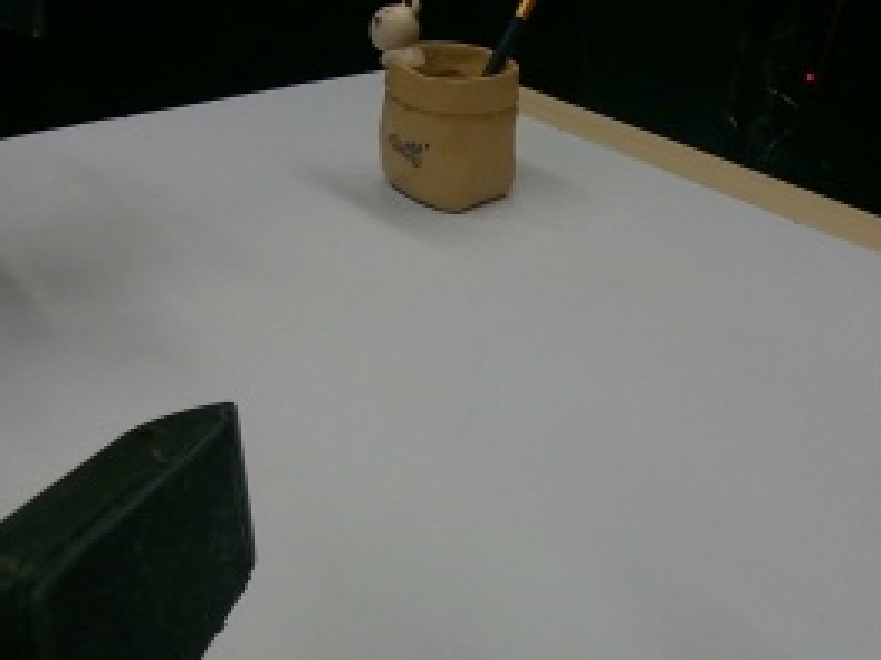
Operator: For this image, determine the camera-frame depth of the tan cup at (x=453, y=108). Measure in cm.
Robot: 38.7 cm
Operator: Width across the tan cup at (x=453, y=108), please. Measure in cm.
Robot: 7.5 cm
